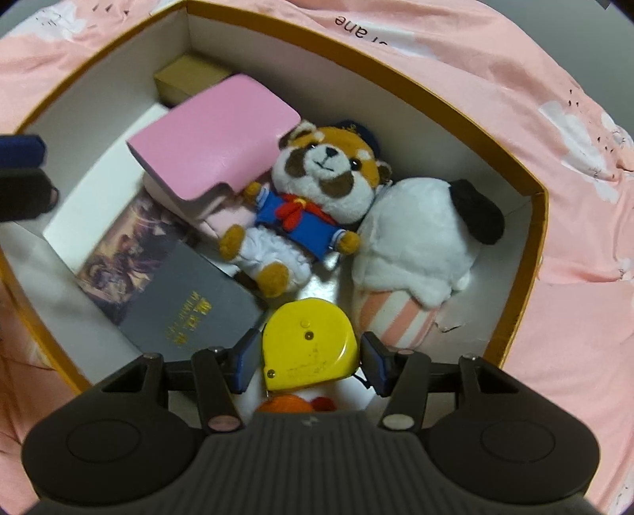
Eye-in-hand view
Which sits further from the lens, the pink case at <214, 151> or the orange-rimmed cardboard box at <508, 160>? Format: JSON -> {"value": "pink case"}
Which one is more distant from the lens: the grey book at <190, 305> or the yellow tape measure at <309, 345>? Format: JSON -> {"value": "grey book"}
I want to know how far the sailor red-panda plush at <317, 198> is from the camera. Report lengths in cm. Format: JSON -> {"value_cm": 16.9}
Which one is more in the foreground, the white ice-cream plush at <420, 246> or the picture card at <123, 246>? Format: JSON -> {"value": "white ice-cream plush"}
Could you work out the distance between the orange-rimmed cardboard box at <508, 160> and the grey book at <190, 305> in cm? Format: JSON -> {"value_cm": 20.7}
